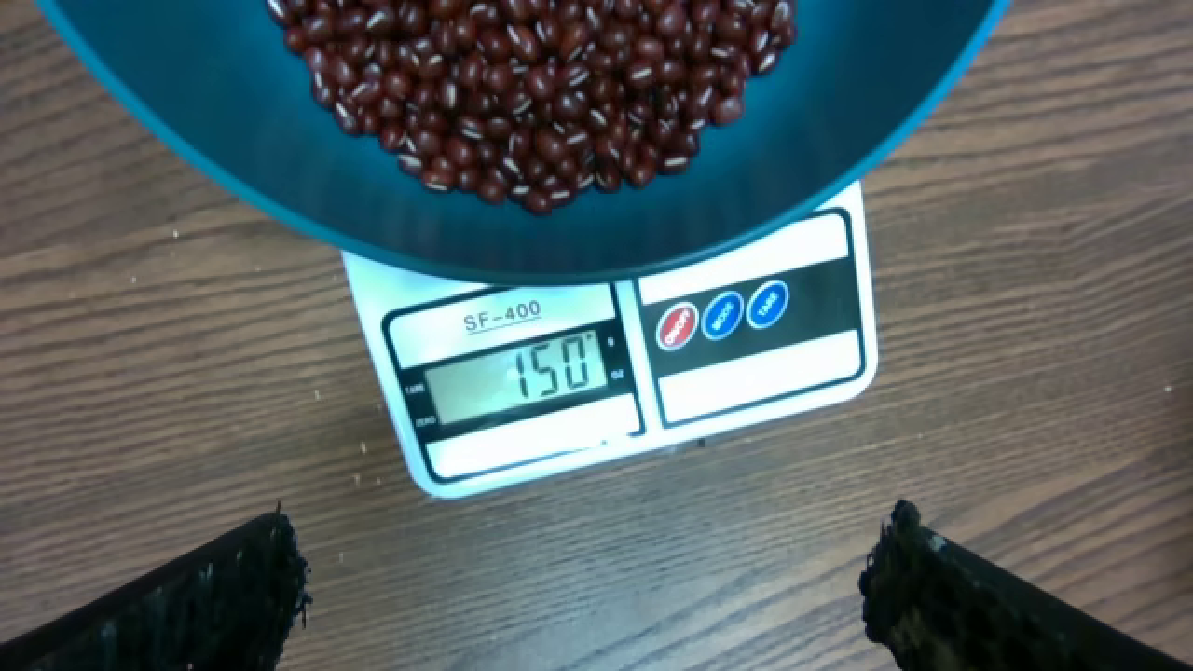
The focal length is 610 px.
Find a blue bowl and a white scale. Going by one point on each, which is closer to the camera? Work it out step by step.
Blue bowl: pixel (189, 56), depth ≈ 10.8 cm
White scale: pixel (548, 381), depth ≈ 18.4 cm
Depths: 10.8 < 18.4
Answer: blue bowl
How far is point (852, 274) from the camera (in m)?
0.19
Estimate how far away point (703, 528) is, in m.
0.21
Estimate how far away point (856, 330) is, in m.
0.19
